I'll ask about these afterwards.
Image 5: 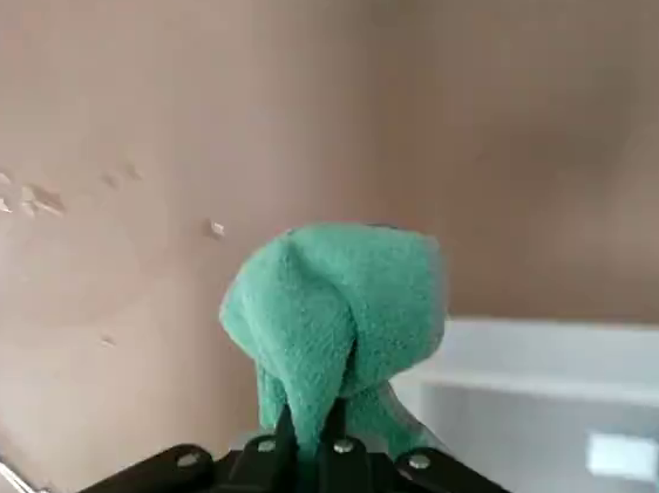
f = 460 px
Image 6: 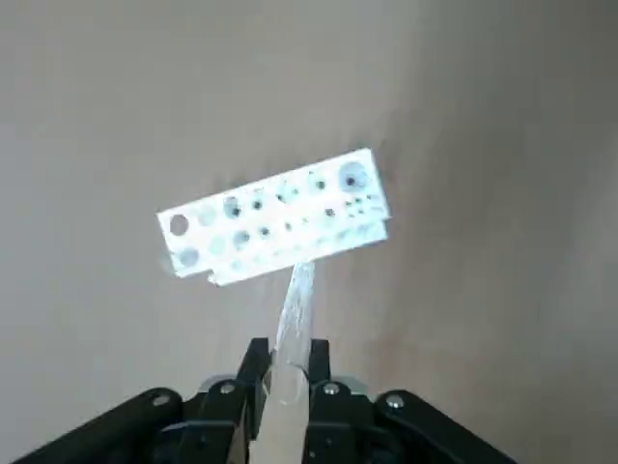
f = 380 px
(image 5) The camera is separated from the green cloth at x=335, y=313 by 5.0 in.
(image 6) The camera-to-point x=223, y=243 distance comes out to 14.9 in.
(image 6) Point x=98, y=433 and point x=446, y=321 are 17.0 in apart.
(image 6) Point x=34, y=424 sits 21.0 in from the camera.
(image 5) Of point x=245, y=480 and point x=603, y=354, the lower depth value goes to point x=245, y=480.
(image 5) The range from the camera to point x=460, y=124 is 11.9 in.
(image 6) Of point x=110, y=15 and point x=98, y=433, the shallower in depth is point x=98, y=433.
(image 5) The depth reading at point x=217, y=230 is 15.4 in.
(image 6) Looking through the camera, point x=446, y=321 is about 18.0 in away.
